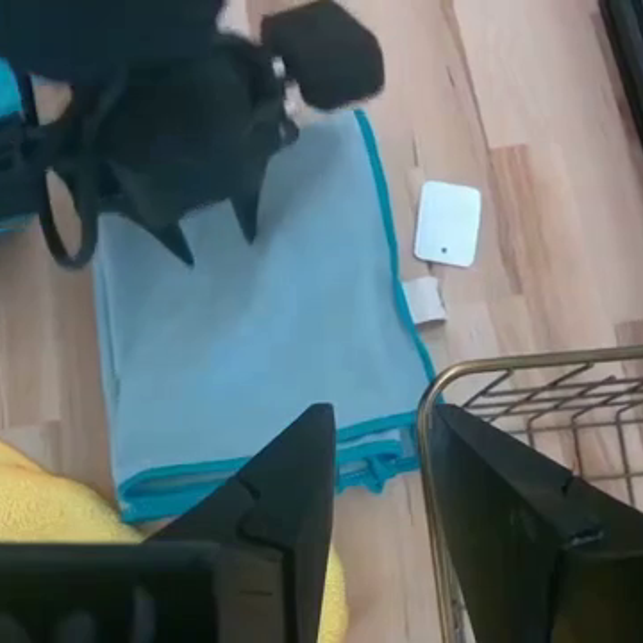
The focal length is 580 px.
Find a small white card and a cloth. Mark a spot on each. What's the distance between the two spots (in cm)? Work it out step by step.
Small white card: pixel (450, 202), depth ≈ 34.0 cm
Cloth: pixel (267, 331), depth ≈ 32.0 cm
Difference in the image plane ≈ 13.0 cm
Depth difference = 34.0 - 32.0 = 2.0 cm
Straight-line distance = √(difference in the image plane² + depth difference²) = √(13.0² + 2.0²) = 13.2 cm
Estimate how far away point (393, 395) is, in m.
0.315
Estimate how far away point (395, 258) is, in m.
0.326
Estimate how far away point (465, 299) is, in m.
0.329
